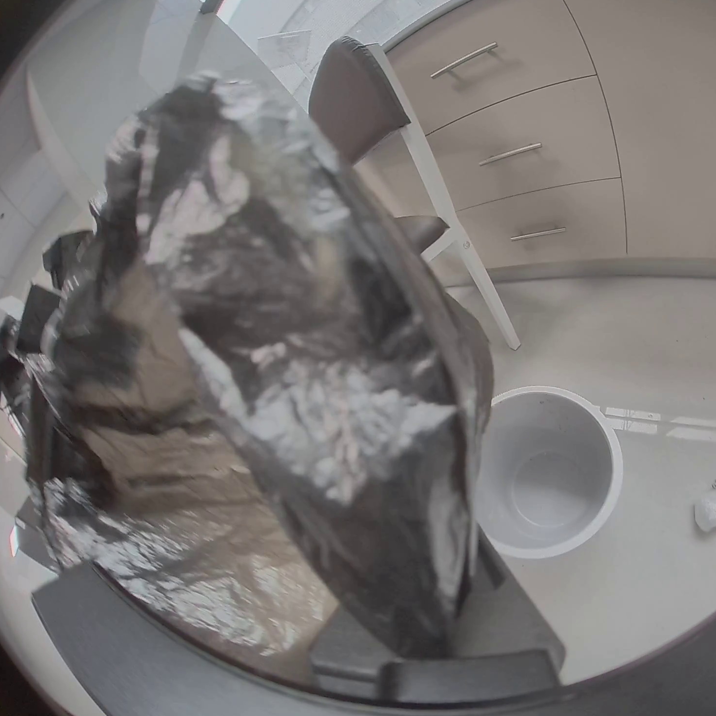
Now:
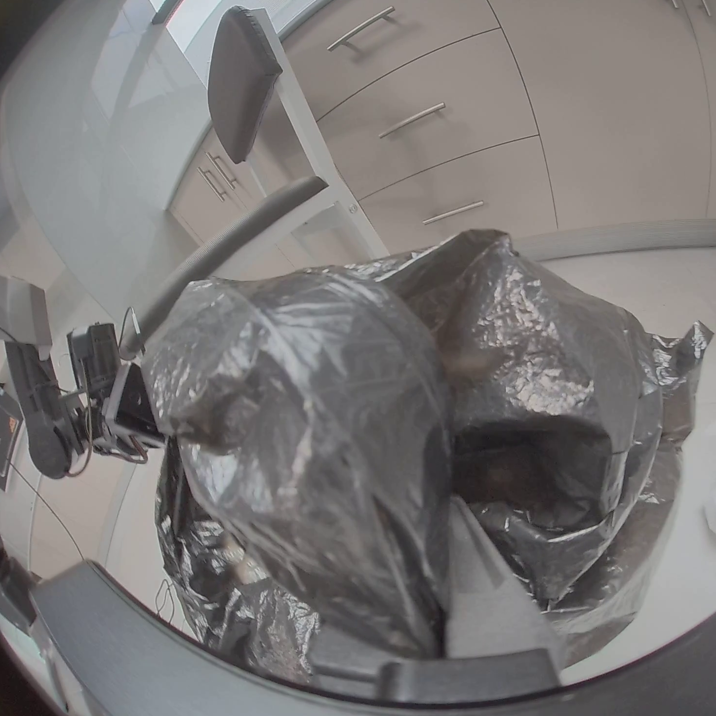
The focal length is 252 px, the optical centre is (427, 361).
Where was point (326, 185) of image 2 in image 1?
[447, 227]
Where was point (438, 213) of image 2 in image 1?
[525, 231]
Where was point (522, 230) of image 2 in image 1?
[595, 254]
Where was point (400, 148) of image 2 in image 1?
[496, 174]
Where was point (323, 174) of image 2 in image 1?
[444, 215]
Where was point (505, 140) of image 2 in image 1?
[591, 178]
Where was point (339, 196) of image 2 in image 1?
[456, 235]
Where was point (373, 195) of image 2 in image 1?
[467, 210]
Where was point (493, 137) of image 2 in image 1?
[581, 175]
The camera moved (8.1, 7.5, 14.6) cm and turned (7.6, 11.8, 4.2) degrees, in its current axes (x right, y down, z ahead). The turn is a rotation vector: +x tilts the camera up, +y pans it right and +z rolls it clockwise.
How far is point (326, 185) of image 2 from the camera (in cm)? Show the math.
In image 1: (447, 227)
Lens distortion: too large to triangulate
Estimated depth ≈ 31.3 cm
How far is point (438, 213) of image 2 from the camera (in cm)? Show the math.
In image 1: (525, 231)
Lens distortion: too large to triangulate
Estimated depth ≈ 56.2 cm
